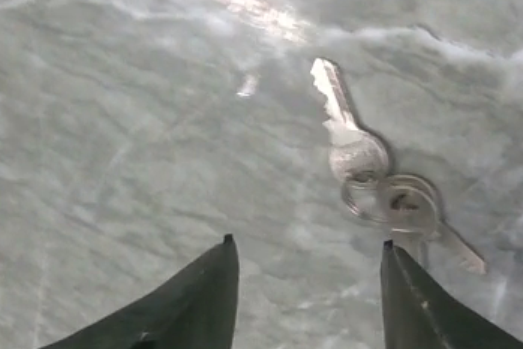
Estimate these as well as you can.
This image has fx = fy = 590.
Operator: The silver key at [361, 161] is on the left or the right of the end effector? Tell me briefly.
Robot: Should be right.
